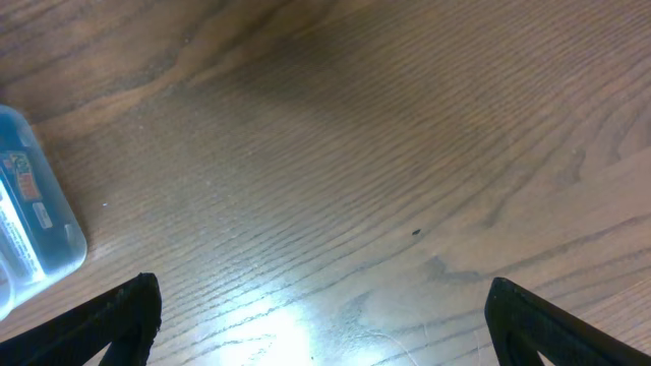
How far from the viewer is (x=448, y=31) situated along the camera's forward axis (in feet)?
0.740

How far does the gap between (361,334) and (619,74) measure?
0.268m

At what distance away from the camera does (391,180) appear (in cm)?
23.1

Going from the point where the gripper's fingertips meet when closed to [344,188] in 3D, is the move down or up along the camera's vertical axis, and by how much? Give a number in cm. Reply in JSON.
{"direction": "up", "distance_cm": 3.0}

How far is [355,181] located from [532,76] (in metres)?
0.148

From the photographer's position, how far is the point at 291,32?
0.712 feet

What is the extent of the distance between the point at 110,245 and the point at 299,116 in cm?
15.3

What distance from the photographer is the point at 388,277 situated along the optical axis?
0.776 ft

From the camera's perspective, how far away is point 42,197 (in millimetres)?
194

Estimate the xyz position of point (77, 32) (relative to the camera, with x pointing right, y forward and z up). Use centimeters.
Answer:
(-15.4, 20.5, 9.4)

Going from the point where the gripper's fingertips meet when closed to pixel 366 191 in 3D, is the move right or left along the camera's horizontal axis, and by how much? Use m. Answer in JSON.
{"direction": "right", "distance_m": 0.031}

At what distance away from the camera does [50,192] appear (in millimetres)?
200

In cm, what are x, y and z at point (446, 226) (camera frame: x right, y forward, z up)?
(8.9, 23.7, -3.2)

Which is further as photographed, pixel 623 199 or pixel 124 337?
pixel 623 199

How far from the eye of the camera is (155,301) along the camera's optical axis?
3.69 inches

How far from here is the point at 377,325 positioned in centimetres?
23.9

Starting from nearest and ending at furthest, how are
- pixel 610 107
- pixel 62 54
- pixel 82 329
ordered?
pixel 82 329 → pixel 62 54 → pixel 610 107

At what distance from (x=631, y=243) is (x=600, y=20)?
16.8cm

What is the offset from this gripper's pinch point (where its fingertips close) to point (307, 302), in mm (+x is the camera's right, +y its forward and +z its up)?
(-10, 138, -51)

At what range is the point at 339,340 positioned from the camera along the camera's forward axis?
0.237 meters

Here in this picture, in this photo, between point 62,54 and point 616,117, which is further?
point 616,117

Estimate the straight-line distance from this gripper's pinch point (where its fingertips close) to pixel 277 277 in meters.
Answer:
0.142

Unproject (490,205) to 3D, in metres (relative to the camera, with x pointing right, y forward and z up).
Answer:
(0.122, 0.239, -0.018)

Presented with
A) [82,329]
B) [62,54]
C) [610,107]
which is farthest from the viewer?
[610,107]

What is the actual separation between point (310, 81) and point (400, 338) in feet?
0.637

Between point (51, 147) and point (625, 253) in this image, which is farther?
point (625, 253)

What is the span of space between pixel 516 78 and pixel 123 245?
0.966ft
